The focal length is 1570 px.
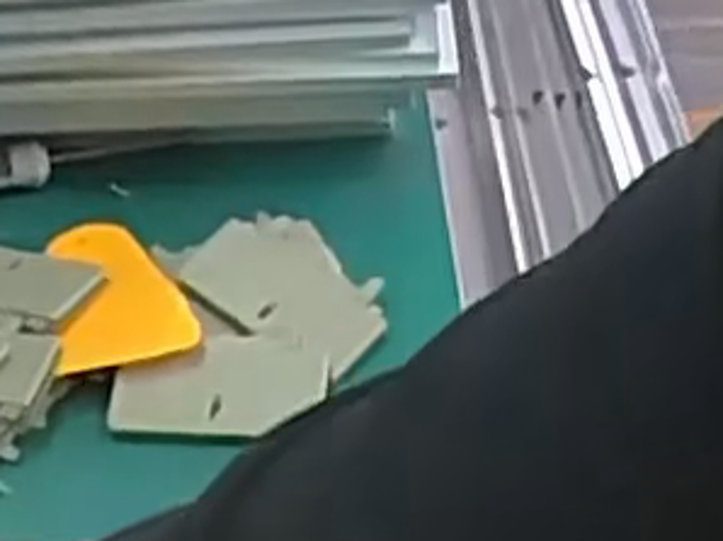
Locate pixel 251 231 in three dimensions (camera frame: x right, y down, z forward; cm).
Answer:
(-4.9, -1.7, 70.1)

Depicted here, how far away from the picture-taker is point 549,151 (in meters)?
1.10

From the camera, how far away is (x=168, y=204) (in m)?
0.73

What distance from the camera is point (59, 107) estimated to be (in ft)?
2.33

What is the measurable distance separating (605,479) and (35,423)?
1.374ft

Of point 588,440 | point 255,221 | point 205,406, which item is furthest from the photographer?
point 255,221

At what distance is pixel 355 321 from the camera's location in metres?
0.66

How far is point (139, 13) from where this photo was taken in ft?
2.27

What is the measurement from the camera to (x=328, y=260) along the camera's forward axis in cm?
68.5

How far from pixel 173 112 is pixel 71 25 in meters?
0.06

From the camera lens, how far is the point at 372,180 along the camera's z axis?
2.458 ft

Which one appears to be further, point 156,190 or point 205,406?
point 156,190

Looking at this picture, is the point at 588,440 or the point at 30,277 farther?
the point at 30,277

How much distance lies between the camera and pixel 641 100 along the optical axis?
1.06m

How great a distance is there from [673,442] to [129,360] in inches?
16.75

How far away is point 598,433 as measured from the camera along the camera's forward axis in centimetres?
25.4

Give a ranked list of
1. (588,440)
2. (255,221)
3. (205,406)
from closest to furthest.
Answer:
(588,440)
(205,406)
(255,221)

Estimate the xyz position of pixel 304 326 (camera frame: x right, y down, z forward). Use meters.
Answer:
(-0.024, 0.023, 0.657)

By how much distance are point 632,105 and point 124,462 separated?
57.4 centimetres

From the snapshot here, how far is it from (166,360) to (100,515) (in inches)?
2.81

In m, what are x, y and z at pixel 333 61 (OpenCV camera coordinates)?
(-0.012, -0.093, 0.710)

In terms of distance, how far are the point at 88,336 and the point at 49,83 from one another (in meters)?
0.12
